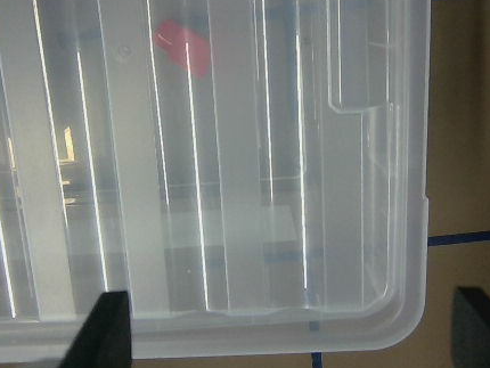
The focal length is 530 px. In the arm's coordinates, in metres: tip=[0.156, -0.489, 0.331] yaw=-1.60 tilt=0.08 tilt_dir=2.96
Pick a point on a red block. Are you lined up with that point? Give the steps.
Red block: at (184, 45)
Going straight down, the gripper lands at: (266, 113)
Error right in the picture ≈ -0.061 m
Error up in the picture ≈ 0.068 m
Picture right, in the arm's axes = (cos(yaw), sin(yaw)) = (cos(-1.60), sin(-1.60)) = (-0.029, -1.000)
Picture up, in the arm's axes = (-sin(yaw), cos(yaw)) = (1.000, -0.029)
Move = error right × picture right + error up × picture up = -0.061 × (-0.029, -1.000) + 0.068 × (1.000, -0.029) = (0.070, 0.059) m
Target = tip + move = (0.156, -0.489) + (0.070, 0.059) = (0.226, -0.430) m
Distance to move = √(0.070² + 0.059²) = 0.092 m
Lined up (within 0.02 m)? 0.092 ≥ 0.02, so no
